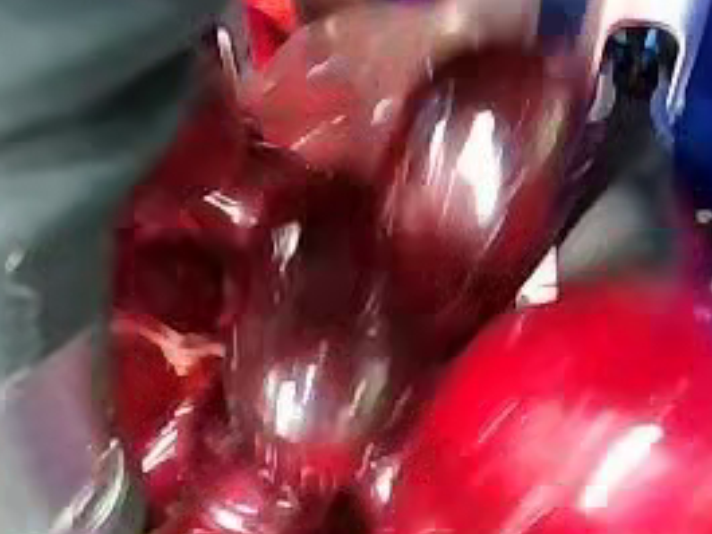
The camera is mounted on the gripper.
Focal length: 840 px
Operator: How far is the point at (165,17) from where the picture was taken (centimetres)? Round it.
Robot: 6 cm
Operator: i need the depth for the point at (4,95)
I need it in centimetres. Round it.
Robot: 5 cm
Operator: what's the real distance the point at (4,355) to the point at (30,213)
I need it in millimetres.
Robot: 16 mm
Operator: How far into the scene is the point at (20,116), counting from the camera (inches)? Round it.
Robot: 2 in
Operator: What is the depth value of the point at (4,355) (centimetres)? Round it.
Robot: 7 cm
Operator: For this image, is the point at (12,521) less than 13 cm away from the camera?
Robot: Yes
